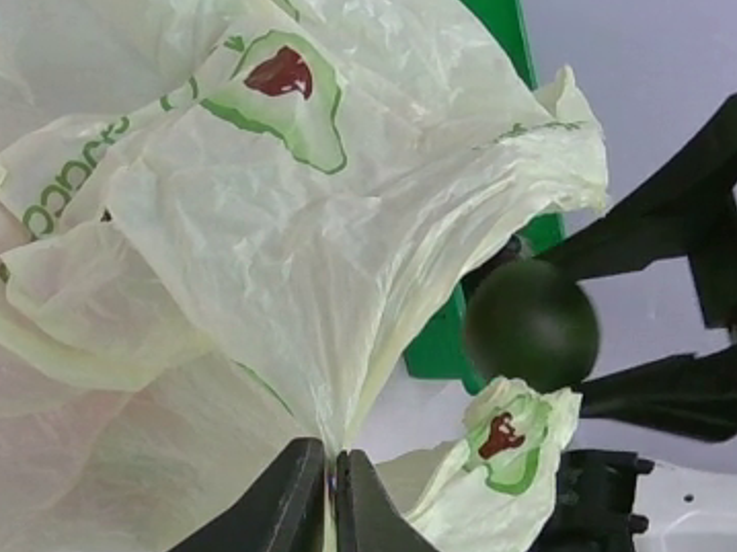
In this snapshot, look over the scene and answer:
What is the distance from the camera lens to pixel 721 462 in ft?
2.850

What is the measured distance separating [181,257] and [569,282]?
22.1 centimetres

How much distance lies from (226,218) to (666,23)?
710 millimetres

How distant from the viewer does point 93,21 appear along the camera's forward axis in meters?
0.216

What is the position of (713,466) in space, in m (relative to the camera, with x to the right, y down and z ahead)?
(0.380, 0.210, 0.873)

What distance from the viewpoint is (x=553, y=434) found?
0.245 meters

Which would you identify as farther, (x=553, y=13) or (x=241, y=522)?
(x=553, y=13)

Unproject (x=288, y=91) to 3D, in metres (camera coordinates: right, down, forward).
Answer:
(-0.018, -0.041, 0.186)

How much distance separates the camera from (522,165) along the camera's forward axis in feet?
0.646

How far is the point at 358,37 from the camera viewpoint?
223 mm

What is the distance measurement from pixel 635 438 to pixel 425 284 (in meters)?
0.797

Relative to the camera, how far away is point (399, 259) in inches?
6.60

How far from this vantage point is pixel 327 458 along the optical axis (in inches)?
5.58

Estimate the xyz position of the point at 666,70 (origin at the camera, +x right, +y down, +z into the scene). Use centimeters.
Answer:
(27.8, -19.0, 78.2)

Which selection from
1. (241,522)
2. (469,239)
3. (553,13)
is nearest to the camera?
(241,522)

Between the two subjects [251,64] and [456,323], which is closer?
[251,64]

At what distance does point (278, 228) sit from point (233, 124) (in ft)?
0.089

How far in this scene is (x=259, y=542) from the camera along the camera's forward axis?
0.305 feet

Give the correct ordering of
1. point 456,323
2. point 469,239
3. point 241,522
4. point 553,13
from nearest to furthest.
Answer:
1. point 241,522
2. point 469,239
3. point 456,323
4. point 553,13

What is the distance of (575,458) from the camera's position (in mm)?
612

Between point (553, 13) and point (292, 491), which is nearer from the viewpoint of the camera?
point (292, 491)

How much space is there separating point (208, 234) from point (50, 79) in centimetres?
8.4

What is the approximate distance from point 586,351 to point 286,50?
197 mm
